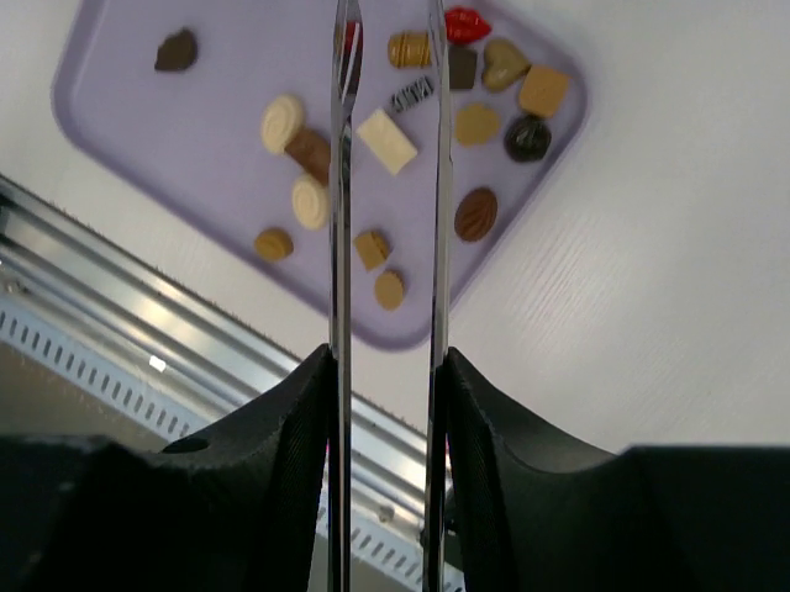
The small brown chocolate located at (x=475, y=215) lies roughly 0.169 m from the fingertips.
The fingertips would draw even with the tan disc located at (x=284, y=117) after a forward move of 0.196 m.
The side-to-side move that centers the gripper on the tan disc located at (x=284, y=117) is 0.068 m to the left.
